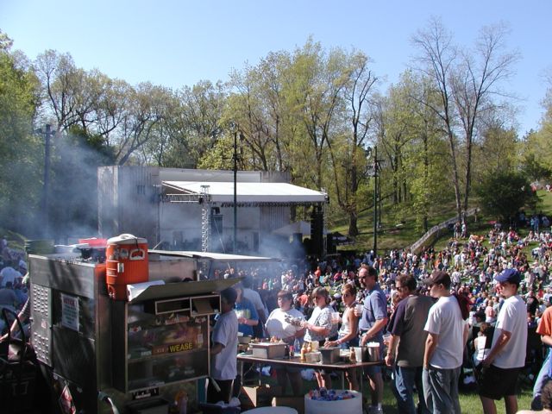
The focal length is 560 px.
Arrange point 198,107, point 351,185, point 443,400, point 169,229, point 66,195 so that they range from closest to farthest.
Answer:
point 443,400
point 169,229
point 66,195
point 351,185
point 198,107

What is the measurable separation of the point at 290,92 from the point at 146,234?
1479 cm

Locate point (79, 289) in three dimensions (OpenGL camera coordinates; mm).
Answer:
(-1429, -600, -4090)

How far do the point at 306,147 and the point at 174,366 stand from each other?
114 ft

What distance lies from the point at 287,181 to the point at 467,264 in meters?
12.2

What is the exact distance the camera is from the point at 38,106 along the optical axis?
1580 inches

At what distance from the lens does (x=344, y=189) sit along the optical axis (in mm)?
41969

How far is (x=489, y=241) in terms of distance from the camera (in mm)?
29875

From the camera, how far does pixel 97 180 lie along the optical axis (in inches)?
1187

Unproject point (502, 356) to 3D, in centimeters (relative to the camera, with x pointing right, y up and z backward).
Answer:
(194, -128, -482)

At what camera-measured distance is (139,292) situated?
3674 mm

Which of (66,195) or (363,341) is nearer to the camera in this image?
(363,341)

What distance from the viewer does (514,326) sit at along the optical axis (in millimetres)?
4770

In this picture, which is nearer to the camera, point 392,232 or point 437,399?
point 437,399

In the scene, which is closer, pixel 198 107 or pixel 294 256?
pixel 294 256

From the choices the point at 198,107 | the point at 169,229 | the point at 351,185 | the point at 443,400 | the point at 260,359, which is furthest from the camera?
the point at 198,107

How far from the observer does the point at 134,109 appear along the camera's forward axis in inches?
1864

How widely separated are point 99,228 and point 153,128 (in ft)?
65.9

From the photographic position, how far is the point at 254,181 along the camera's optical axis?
107ft

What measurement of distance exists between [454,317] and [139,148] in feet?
152

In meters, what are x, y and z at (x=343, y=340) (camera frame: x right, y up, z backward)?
(0.70, -1.38, -5.80)

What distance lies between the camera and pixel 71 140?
122 ft

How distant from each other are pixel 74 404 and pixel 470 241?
26693 millimetres
